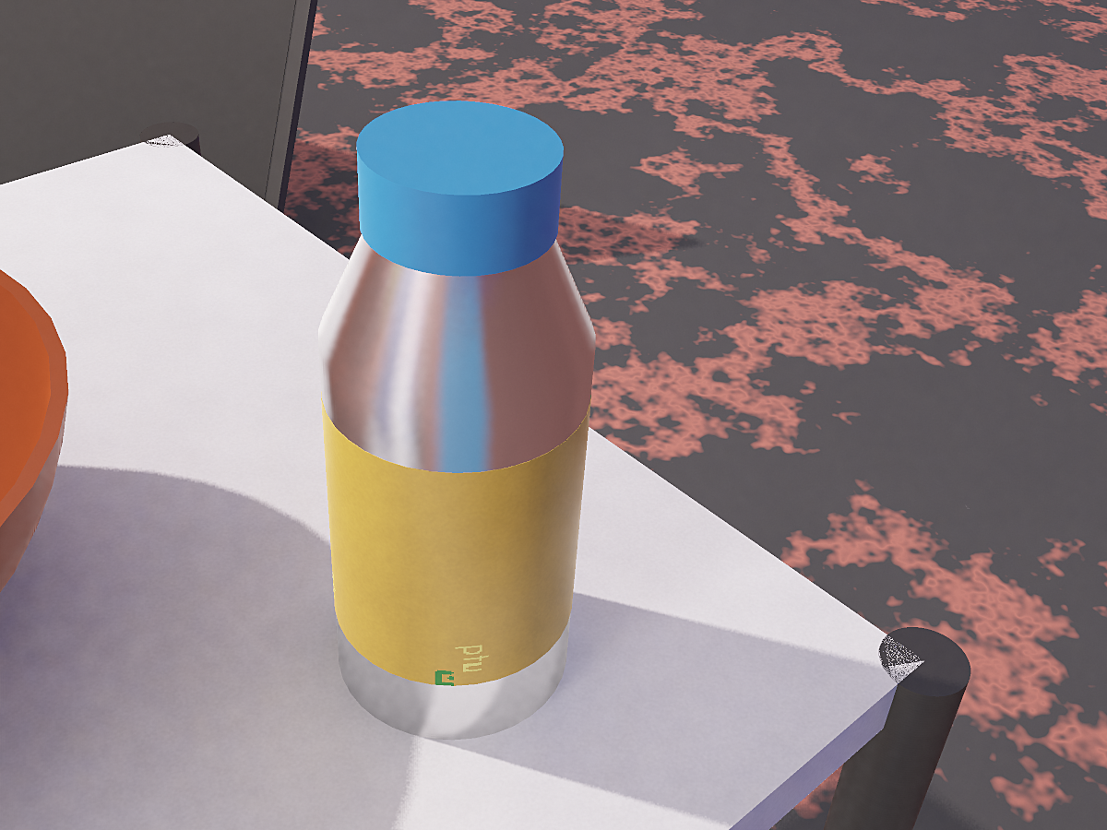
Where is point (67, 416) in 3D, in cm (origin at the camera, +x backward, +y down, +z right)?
(-30.7, 0.0, -11.3)

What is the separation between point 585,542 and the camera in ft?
0.929

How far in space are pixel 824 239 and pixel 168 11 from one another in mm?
435

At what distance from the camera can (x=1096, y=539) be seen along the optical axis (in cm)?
65.5

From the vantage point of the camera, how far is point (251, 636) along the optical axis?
25.7cm

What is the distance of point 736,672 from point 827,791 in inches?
11.73

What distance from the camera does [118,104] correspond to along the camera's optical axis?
0.784 meters

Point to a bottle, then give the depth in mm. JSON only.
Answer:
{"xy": [455, 422], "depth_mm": 195}

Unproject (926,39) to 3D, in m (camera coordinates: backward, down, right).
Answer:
(-1.167, -0.333, 0.330)

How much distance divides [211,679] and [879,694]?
12.8 cm

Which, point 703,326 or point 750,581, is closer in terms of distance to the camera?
point 750,581

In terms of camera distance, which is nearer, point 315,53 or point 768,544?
point 768,544

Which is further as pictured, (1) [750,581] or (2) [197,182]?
(2) [197,182]

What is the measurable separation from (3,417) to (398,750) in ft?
0.340

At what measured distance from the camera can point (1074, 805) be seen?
529 millimetres

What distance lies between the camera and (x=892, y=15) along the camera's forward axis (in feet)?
3.964

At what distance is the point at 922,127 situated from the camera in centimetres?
102.2

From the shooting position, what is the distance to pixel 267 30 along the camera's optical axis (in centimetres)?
74.5
